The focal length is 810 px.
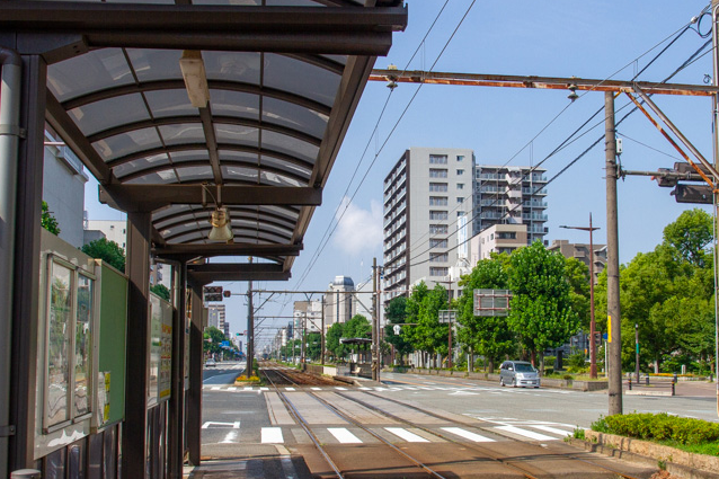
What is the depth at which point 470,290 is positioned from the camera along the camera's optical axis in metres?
69.7

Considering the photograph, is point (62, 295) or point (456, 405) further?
point (456, 405)

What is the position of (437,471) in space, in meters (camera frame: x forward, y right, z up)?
(12.92, 1.28, -3.79)

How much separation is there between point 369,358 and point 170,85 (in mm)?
72325

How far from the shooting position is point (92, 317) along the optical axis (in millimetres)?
5654

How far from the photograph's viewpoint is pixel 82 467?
5.56 m

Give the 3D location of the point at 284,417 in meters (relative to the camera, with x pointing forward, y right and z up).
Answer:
(24.23, -2.26, -5.39)

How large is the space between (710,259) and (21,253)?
220 feet

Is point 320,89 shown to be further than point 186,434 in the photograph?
No

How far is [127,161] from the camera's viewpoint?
7.79 meters

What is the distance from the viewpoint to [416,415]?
25355 mm

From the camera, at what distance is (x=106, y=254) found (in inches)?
2656

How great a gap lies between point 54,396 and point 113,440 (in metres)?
2.42

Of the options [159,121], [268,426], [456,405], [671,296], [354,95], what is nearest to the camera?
[354,95]

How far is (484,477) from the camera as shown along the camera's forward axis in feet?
40.4

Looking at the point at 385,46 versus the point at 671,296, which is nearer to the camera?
the point at 385,46

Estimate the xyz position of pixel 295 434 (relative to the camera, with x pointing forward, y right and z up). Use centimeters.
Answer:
(1919, -152, -468)

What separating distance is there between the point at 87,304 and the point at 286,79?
7.24 ft

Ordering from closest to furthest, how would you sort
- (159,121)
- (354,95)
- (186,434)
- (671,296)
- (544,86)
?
(354,95), (159,121), (186,434), (544,86), (671,296)

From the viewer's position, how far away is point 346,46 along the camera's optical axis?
461 centimetres

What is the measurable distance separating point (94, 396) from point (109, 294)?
2.94 feet

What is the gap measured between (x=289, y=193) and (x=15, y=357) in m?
4.36

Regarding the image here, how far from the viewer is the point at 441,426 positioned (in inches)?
842
